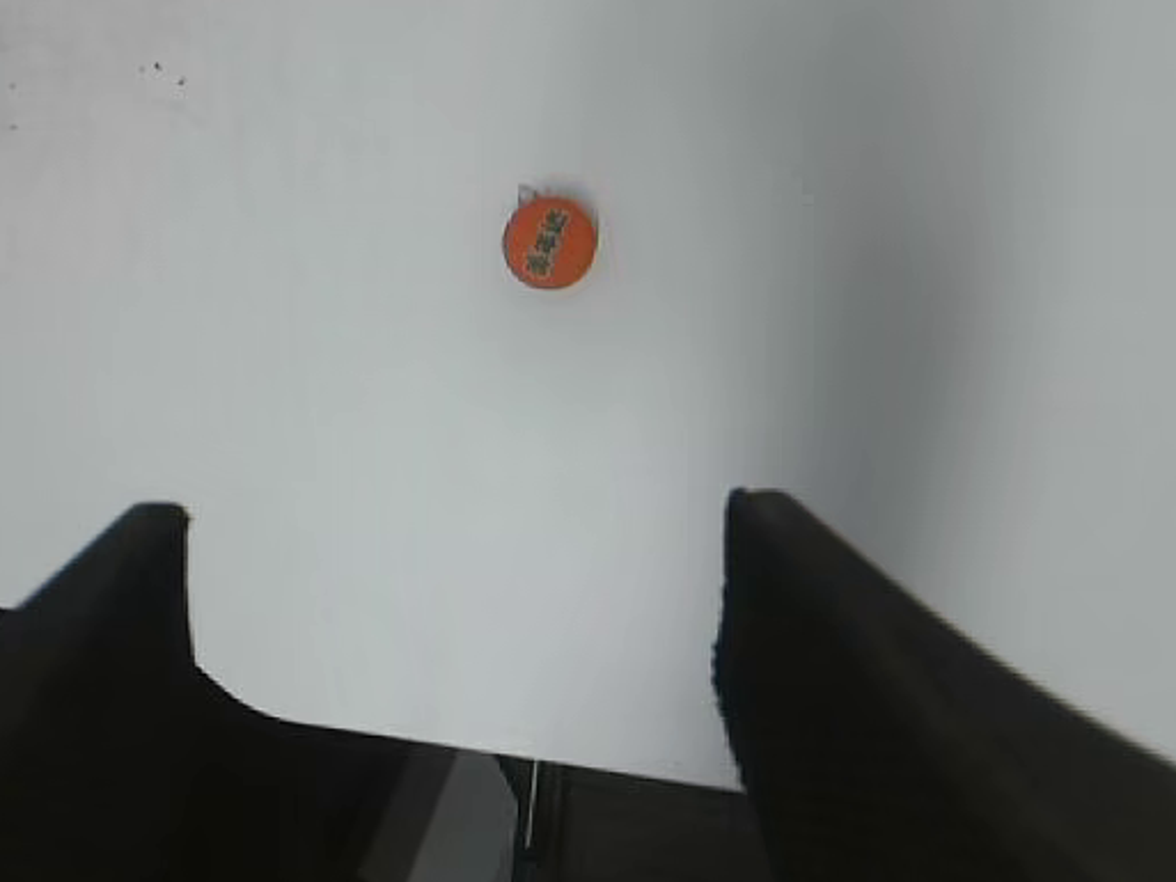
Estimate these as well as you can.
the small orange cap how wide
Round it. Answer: I'd put it at 0.03 meters.
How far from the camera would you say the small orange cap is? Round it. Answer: About 0.35 meters from the camera.
